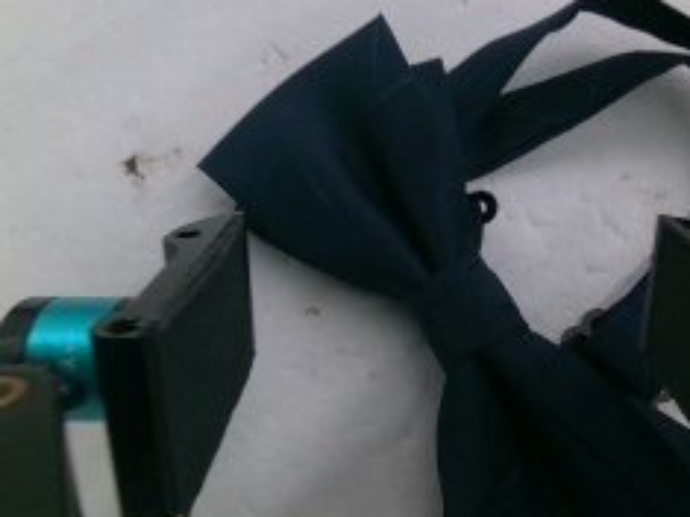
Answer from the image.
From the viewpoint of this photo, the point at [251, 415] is 128 millimetres away.
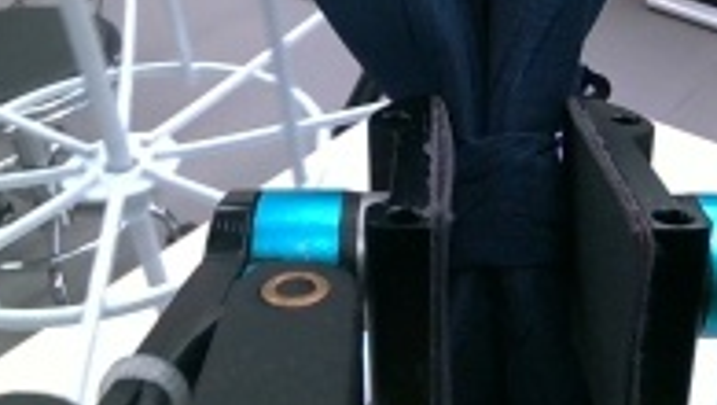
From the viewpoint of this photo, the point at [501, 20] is 91 millimetres away.
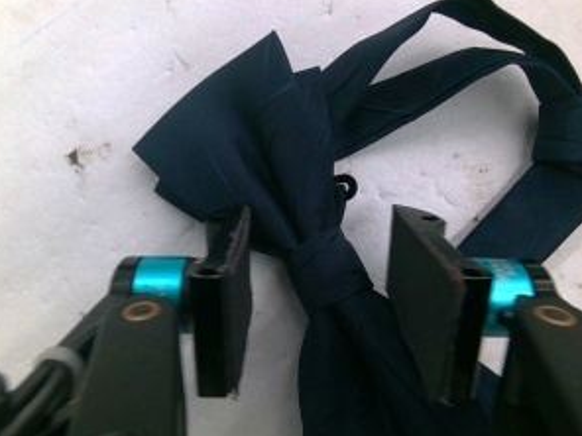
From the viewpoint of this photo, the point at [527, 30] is 119 millimetres away.
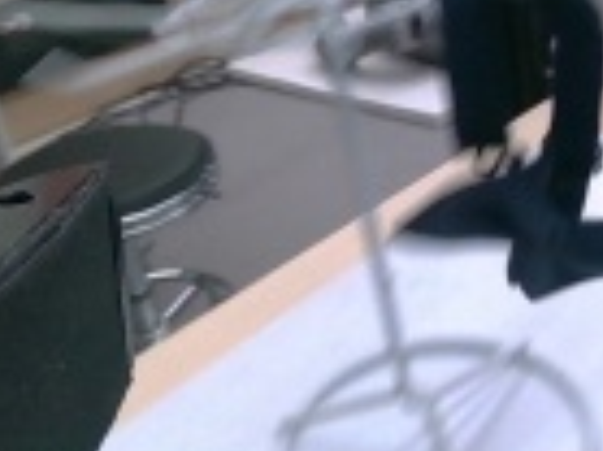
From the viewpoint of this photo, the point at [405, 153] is 2138 millimetres away.
